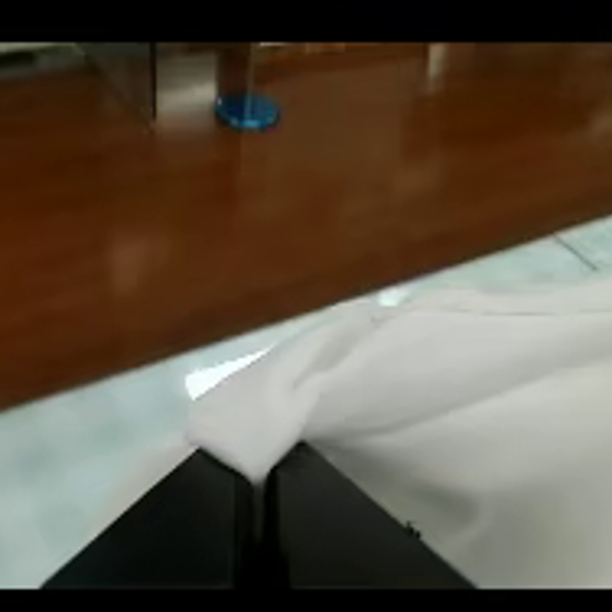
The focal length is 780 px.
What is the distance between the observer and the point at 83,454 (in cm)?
78.2

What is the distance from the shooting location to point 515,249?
3.728 feet

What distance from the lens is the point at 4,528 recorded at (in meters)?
0.711

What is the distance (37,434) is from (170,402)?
0.143 metres

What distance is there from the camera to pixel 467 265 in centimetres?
109.7

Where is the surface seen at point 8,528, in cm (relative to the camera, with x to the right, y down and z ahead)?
(-27.7, 20.8, 71.1)

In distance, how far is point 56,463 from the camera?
2.522 ft

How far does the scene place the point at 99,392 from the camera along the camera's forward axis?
2.764ft

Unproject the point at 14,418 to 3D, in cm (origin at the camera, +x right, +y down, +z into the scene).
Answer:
(-30.5, 11.8, 80.3)

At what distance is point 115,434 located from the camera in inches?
31.68

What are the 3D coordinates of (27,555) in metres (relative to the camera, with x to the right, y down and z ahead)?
(-0.253, 0.227, 0.695)

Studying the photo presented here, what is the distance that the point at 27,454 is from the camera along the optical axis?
2.535 ft

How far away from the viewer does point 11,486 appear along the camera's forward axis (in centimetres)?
74.4
